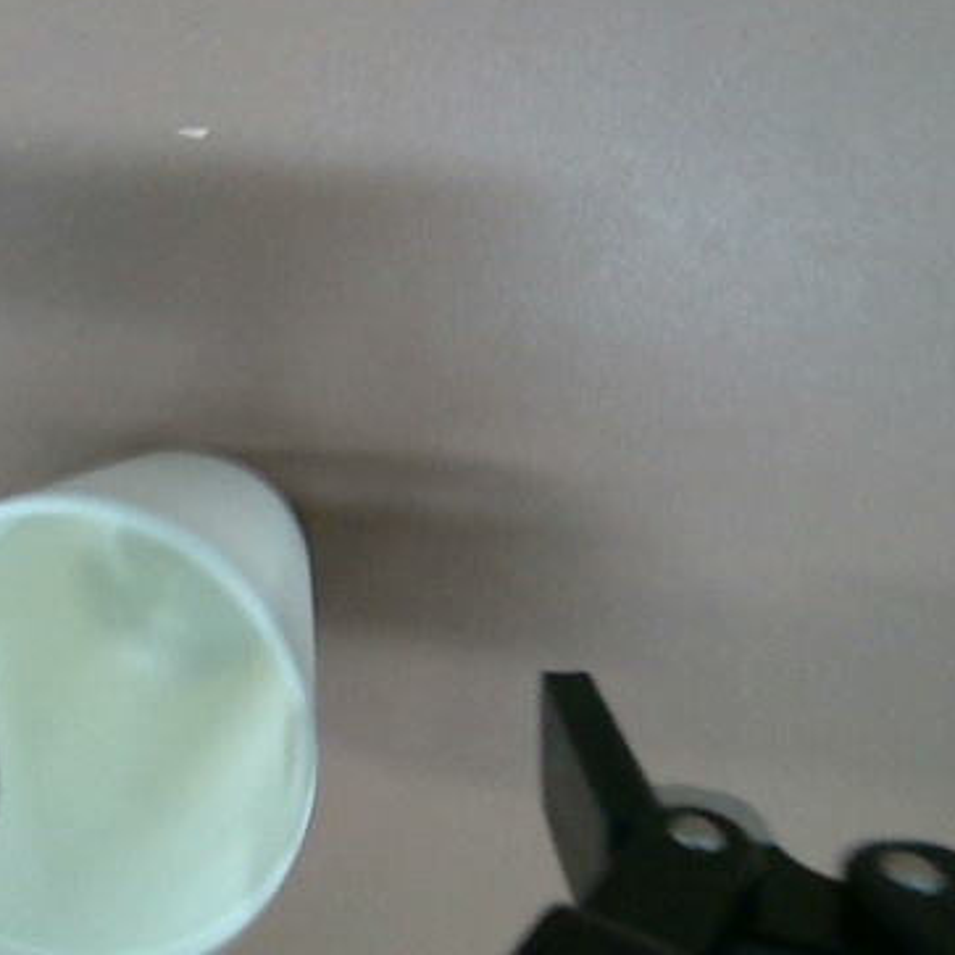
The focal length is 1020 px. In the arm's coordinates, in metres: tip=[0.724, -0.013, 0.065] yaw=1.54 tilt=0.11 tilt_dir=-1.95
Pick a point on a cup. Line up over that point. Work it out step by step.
Cup: pixel (130, 611)
Where the gripper would land: (295, 616)
Gap right in the picture: about -0.042 m
Gap up in the picture: about -0.010 m
Picture right, in the arm's axes = (cos(yaw), sin(yaw)) = (cos(1.54), sin(1.54)) = (0.031, 1.000)
Picture up, in the arm's axes = (-sin(yaw), cos(yaw)) = (-1.000, 0.031)
Move = gap right * picture right + gap up * picture up = -0.042 * (0.031, 1.000) + (-0.010) * (-1.000, 0.031) = (0.009, -0.042) m
New position = tip + move = (0.724, -0.013) + (0.009, -0.042) = (0.733, -0.055) m
Length of the move = sqrt(0.009^2 + (-0.042)^2) = 0.043 m
Lined up to begin with (within 0.02 m)? 0.043 >= 0.02, so no
